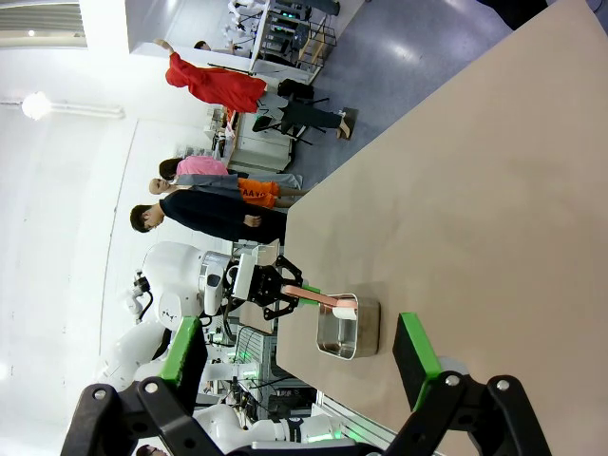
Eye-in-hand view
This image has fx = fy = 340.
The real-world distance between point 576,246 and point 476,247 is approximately 0.158 meters.
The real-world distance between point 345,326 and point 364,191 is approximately 0.306 meters.
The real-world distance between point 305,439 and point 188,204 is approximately 1.835 meters.
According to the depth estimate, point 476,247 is 0.437 meters from the camera.
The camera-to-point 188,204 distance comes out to 2.346 meters.
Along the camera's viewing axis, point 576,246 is 0.289 meters out.
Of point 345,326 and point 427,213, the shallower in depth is point 427,213.
